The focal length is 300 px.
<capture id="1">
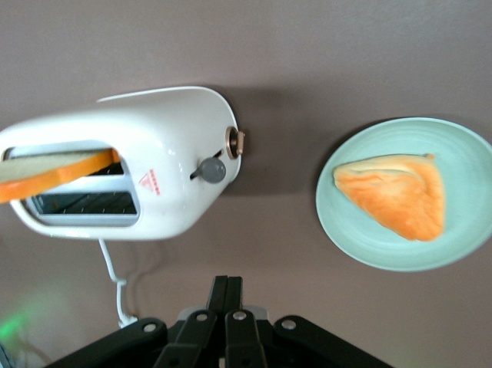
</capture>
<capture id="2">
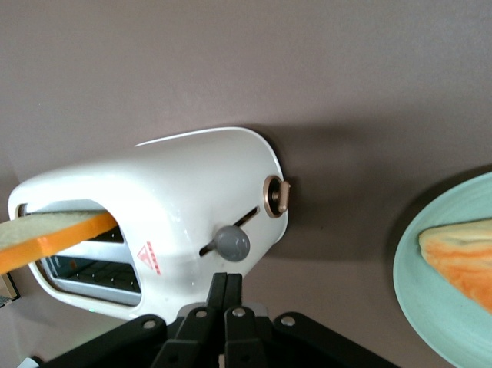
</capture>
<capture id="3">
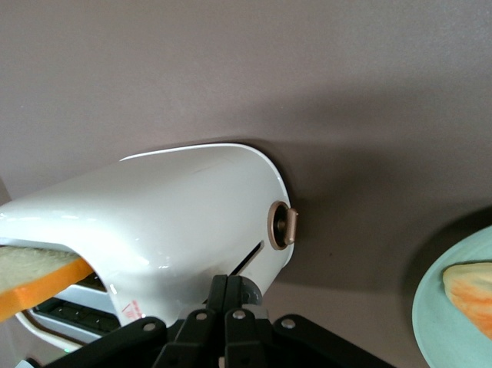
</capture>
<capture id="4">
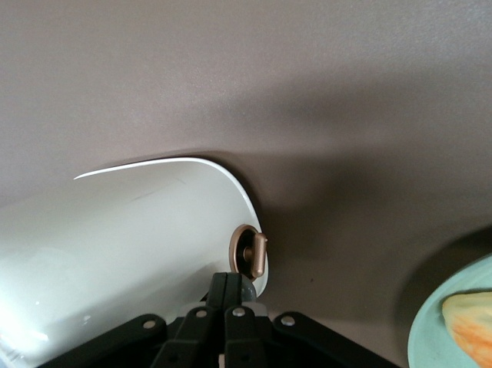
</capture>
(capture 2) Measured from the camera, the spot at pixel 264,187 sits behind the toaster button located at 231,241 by 0.076 m.
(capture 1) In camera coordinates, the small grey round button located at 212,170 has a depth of 0.258 m.
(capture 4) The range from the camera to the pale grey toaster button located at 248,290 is 0.140 m.
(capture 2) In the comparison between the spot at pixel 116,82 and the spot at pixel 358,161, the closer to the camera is the spot at pixel 358,161.
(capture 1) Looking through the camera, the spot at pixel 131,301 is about 0.593 m away.
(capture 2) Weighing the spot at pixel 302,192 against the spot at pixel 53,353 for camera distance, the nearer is the spot at pixel 302,192.
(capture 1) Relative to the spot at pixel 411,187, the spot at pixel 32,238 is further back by 0.276 m.
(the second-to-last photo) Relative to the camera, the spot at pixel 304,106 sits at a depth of 0.242 m.
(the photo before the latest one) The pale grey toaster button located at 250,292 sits 0.154 m from the camera.
